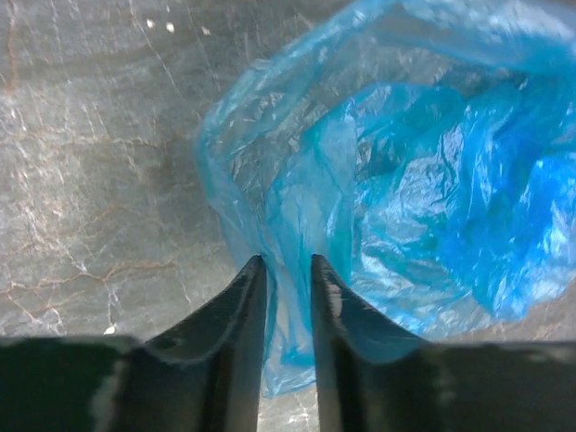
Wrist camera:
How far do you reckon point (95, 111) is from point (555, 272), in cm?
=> 20.9
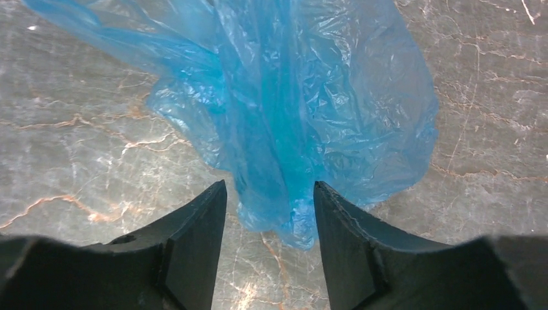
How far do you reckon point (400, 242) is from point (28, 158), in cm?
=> 27.9
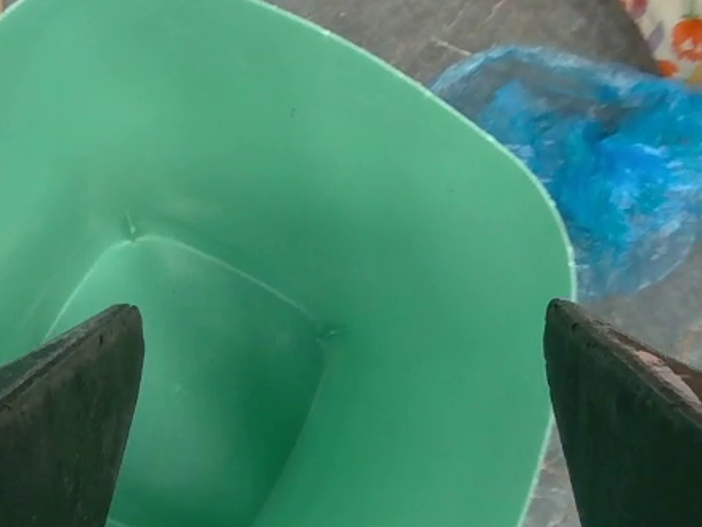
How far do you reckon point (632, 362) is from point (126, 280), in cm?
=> 38.6
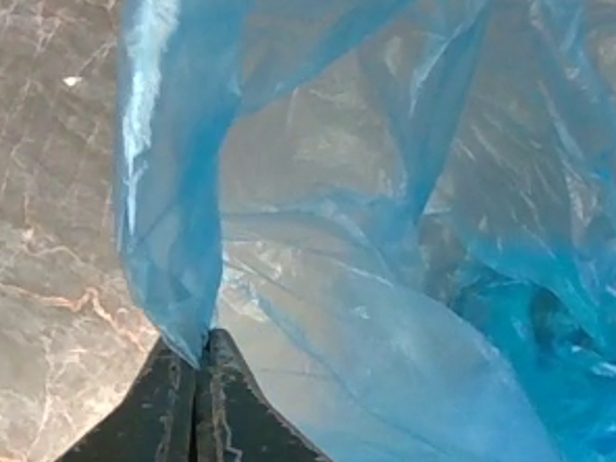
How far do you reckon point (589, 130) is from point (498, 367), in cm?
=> 7.9
